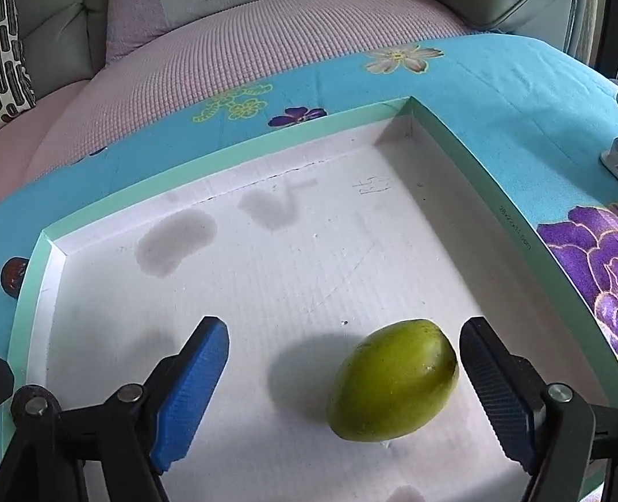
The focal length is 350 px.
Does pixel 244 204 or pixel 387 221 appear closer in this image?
pixel 387 221

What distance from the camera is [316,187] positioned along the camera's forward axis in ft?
0.708

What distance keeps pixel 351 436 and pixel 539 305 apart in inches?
3.91

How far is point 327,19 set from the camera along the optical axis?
1.325 ft

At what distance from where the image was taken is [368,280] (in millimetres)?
169

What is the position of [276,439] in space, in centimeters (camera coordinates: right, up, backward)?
(-1.5, -7.9, -13.4)

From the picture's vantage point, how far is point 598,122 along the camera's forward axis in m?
0.196

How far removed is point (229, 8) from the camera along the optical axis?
56.8 cm

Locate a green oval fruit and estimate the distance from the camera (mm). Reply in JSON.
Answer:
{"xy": [394, 378], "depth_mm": 105}

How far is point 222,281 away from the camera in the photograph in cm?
18.8

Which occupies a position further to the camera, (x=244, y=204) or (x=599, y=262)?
(x=244, y=204)

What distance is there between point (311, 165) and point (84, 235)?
17.8cm

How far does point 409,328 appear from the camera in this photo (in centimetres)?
11.6

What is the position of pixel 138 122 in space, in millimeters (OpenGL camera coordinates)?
(-216, 156, -384)

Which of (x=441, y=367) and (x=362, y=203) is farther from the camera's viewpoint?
(x=362, y=203)

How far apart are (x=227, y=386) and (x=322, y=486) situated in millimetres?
63

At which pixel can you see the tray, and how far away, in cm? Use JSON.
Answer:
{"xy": [469, 154], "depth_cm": 16.6}

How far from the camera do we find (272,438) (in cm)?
13.4

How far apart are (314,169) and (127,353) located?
0.162 metres
